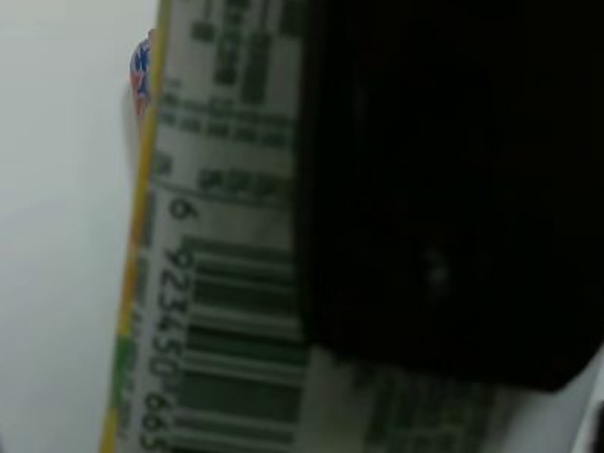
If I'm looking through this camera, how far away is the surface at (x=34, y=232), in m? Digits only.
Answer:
0.412
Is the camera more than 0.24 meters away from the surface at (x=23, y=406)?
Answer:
yes
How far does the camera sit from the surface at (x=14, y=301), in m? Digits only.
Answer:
0.402
